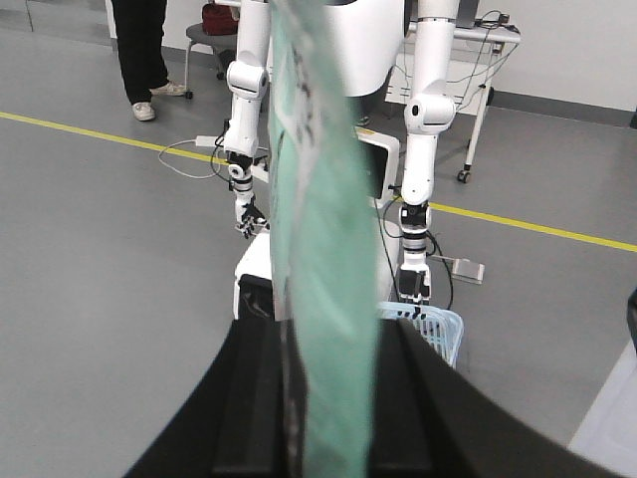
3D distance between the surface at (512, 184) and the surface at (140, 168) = 6 feet
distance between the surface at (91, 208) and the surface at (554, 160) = 8 feet
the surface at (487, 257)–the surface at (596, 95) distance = 7 feet
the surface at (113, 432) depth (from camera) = 4 feet
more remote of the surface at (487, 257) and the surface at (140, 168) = the surface at (140, 168)
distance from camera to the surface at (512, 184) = 9 feet
